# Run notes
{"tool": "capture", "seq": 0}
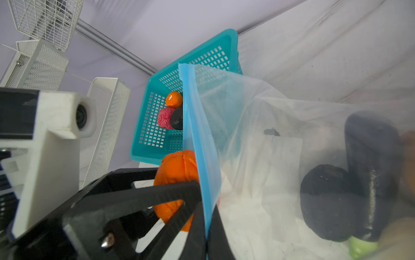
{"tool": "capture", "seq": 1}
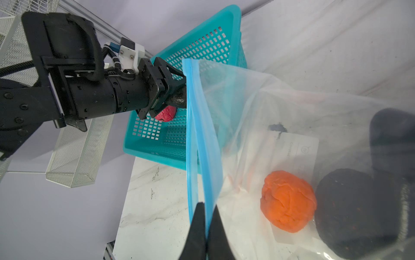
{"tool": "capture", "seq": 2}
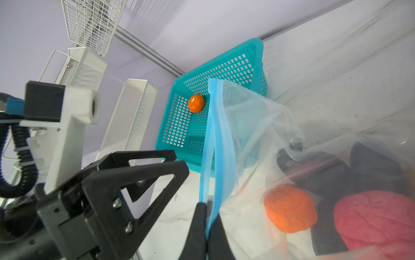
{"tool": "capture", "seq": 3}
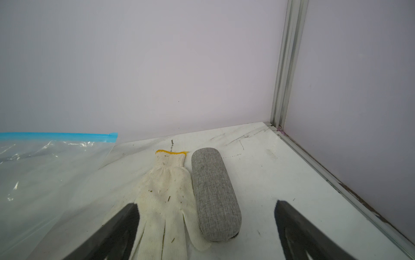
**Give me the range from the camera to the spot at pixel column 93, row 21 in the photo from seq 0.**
0.501 m

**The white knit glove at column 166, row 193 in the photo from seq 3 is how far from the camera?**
0.245 m

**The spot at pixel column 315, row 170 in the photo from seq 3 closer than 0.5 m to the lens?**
yes

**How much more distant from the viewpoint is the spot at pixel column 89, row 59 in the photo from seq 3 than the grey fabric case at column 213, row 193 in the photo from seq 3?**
0.121 m

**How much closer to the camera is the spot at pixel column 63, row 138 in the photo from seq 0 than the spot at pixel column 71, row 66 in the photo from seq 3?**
0.227 m

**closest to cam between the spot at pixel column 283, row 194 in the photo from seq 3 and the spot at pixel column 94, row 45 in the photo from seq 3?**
the spot at pixel column 283, row 194 in the photo from seq 3

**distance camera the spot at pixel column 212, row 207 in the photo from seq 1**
0.080 m

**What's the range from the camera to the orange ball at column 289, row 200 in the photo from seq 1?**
0.187 m

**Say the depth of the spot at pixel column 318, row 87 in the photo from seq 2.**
0.273 m

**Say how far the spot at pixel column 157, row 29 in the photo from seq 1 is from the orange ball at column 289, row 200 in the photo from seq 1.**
0.580 m

